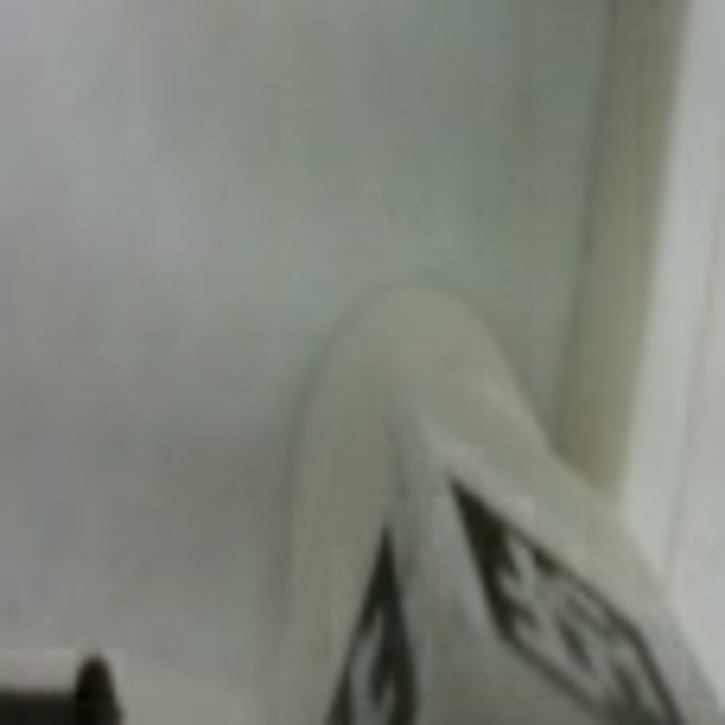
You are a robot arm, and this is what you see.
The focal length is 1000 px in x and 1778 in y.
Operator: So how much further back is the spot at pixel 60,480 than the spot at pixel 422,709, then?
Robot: Seen from the camera, the spot at pixel 60,480 lies further off than the spot at pixel 422,709 by about 6.5cm.
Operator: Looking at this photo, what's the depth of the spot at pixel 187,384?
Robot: In this image, the depth of the spot at pixel 187,384 is roughly 13.4cm.
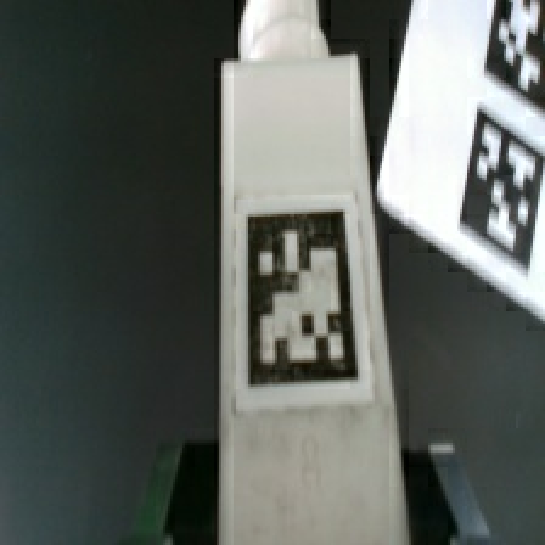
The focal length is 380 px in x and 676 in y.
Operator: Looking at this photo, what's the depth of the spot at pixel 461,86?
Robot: In this image, the depth of the spot at pixel 461,86 is roughly 24.3cm.
